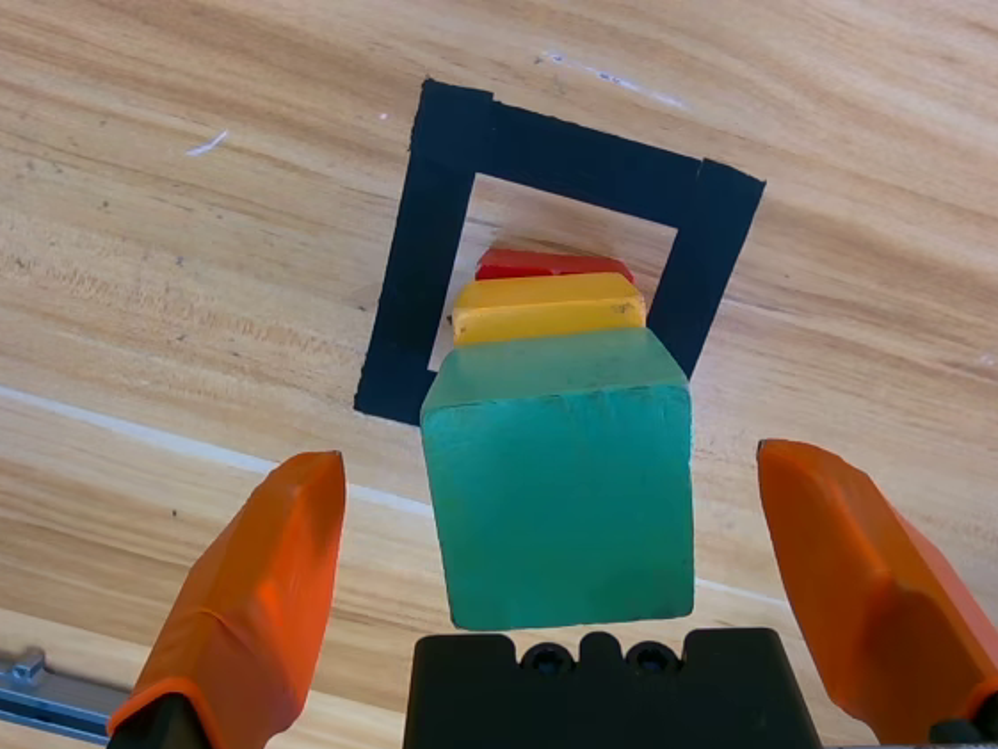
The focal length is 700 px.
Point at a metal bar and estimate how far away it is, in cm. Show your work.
Location: (6, 689)
Edges: (21, 722), (39, 650)
Apparent span = sqrt((39 - 21)^2 + (722 - 650)^2) = 74 px
Actual span: about 2.7 cm
Depth = focal length * actual span / apparent span = 700 * 2.7 / 74 = 25.5 cm
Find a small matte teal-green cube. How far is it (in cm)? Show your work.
Location: (555, 436)
Edges: (431, 489), (689, 470)
Apparent span = sqrt((689 - 431)^2 + (489 - 470)^2) = 259 px
Actual span: about 4.2 cm
Depth = focal length * actual span / apparent span = 700 * 4.2 / 259 = 11.4 cm
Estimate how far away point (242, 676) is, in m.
0.09
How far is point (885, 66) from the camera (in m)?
0.19
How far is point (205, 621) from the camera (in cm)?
9.0
